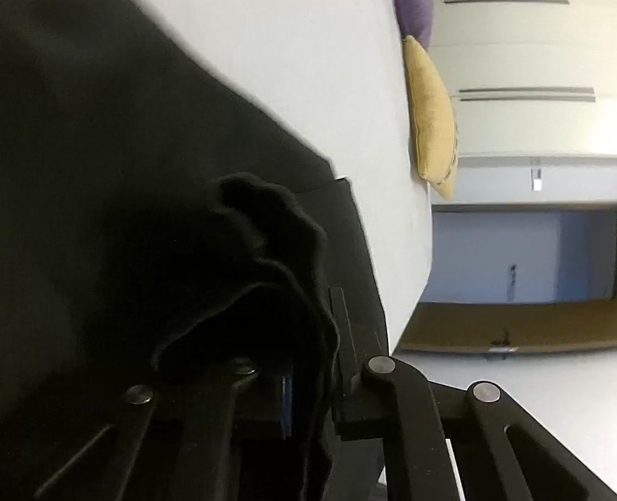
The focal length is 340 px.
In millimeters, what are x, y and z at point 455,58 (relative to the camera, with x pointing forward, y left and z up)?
(2339, -1244, 1587)

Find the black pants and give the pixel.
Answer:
[62, 198]

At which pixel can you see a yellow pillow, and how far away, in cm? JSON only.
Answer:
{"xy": [431, 127], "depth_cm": 86.6}

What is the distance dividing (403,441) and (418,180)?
1.011 meters

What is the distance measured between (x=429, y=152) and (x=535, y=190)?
2267mm

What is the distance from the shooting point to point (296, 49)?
10.59 inches

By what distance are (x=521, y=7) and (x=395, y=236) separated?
9.417 feet

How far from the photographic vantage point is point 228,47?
187mm

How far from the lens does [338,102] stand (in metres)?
0.367

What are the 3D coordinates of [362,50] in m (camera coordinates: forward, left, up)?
(0.476, -0.088, 0.320)

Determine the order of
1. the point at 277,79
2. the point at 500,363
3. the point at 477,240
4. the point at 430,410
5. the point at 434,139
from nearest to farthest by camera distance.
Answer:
1. the point at 430,410
2. the point at 277,79
3. the point at 434,139
4. the point at 500,363
5. the point at 477,240

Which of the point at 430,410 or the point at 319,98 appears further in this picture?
the point at 319,98

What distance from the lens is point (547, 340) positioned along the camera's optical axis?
1842 mm

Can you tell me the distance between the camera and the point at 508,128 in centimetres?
235.2

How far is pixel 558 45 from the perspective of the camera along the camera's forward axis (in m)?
1.901

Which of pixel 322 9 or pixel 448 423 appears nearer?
pixel 448 423

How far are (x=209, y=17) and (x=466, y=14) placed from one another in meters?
3.065

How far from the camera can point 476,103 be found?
2.397 metres

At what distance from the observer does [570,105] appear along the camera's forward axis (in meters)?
2.043
